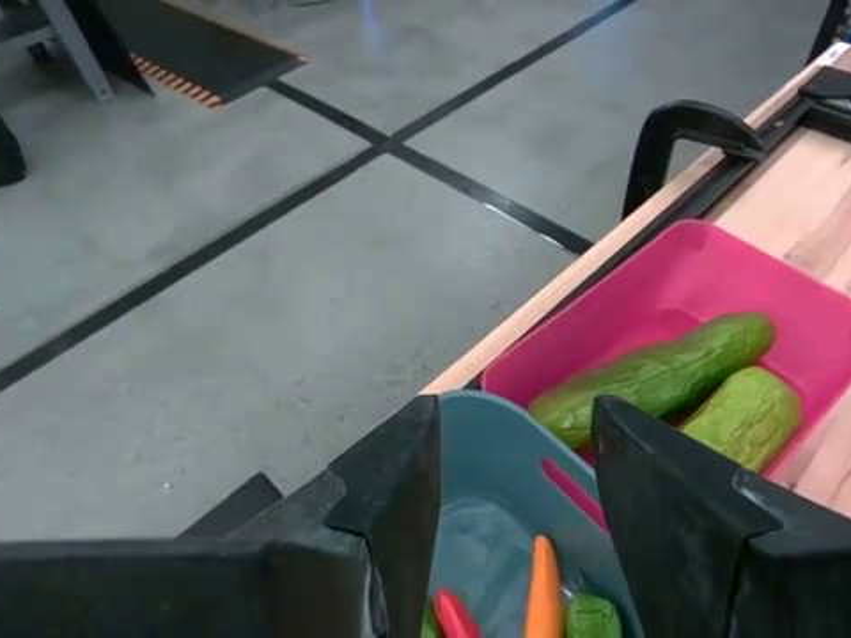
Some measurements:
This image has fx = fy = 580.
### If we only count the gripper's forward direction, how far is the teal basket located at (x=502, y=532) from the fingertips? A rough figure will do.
14 cm

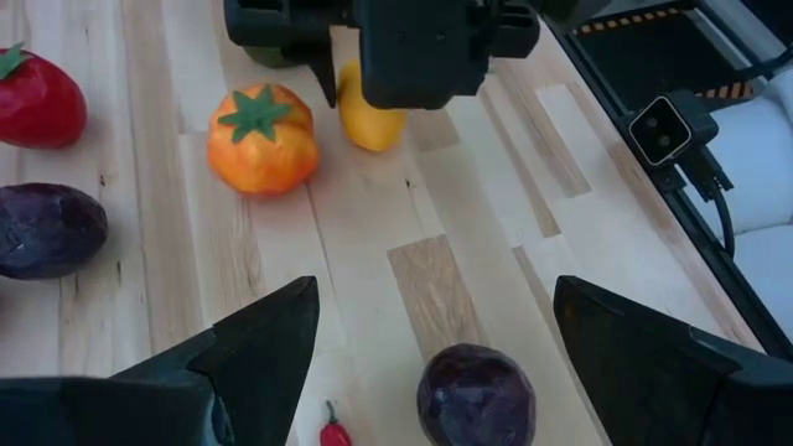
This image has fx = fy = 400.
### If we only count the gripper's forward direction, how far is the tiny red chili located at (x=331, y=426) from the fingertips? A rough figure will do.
9 cm

